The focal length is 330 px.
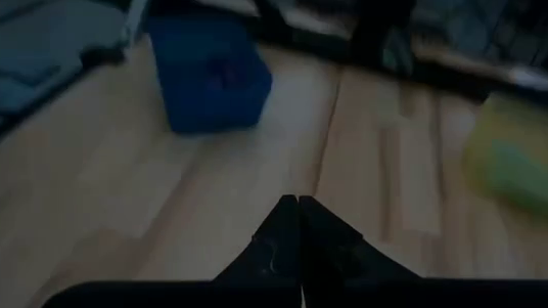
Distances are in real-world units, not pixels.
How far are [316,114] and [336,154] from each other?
0.077 metres

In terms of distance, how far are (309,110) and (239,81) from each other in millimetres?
113

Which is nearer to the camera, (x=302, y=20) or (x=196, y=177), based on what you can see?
(x=196, y=177)

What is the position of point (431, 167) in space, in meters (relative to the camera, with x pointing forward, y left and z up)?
(0.411, -0.194, -0.016)

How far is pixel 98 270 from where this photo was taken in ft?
0.850

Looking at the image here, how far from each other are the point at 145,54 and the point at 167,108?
0.625ft

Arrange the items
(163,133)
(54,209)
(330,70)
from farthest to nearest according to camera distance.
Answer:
1. (330,70)
2. (163,133)
3. (54,209)

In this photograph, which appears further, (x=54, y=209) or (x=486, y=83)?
(x=486, y=83)

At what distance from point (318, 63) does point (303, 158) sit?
23.3 centimetres

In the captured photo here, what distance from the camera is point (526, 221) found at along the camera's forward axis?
37.0cm

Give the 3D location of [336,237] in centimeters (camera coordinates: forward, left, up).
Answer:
(7.4, -1.4, -1.9)

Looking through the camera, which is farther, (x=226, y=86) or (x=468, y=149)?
(x=468, y=149)

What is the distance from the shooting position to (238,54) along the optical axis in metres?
0.453

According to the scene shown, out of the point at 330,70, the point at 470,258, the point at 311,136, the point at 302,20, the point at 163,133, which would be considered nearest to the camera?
the point at 470,258

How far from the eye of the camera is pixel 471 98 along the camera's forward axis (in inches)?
21.60

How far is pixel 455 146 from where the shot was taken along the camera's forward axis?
0.449 meters

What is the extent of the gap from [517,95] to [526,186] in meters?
0.259

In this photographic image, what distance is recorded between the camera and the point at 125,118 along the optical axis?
39.1 centimetres

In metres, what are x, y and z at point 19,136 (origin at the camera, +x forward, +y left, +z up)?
(0.345, 0.272, 0.019)

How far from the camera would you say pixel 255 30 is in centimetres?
57.9

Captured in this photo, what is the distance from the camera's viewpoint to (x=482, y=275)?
0.311m

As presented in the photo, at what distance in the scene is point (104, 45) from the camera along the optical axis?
495 millimetres

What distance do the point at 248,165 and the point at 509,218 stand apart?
11.55 inches
